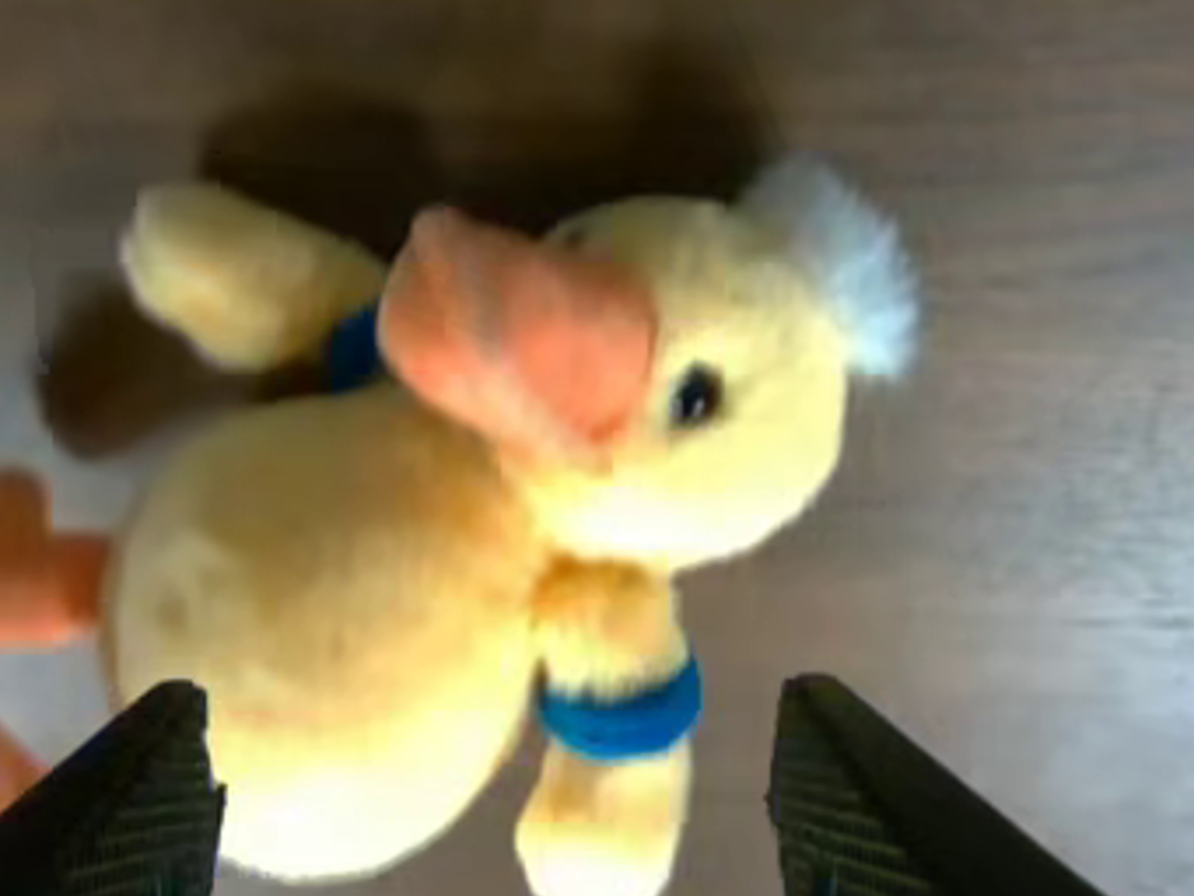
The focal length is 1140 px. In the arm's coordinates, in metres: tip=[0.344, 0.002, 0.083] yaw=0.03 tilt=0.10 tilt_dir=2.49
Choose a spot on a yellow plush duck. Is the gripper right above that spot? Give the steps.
Yellow plush duck: at (404, 547)
Going straight down, the gripper lands at: (531, 462)
Gap right in the picture: about -0.015 m
Gap up in the picture: about -0.010 m
Picture right, in the arm's axes = (cos(yaw), sin(yaw)) = (cos(0.03), sin(0.03)) = (1.000, 0.030)
Picture up, in the arm's axes = (-sin(yaw), cos(yaw)) = (-0.030, 1.000)
Move = gap right * picture right + gap up * picture up = -0.015 * (1.000, 0.030) + (-0.010) * (-0.030, 1.000) = (-0.015, -0.010) m
New position = tip + move = (0.344, 0.002) + (-0.015, -0.010) = (0.329, -0.008) m
Length of the move = sqrt((-0.015)^2 + (-0.010)^2) = 0.018 m
Lined up (within 0.02 m)? 0.018 < 0.02, so yes
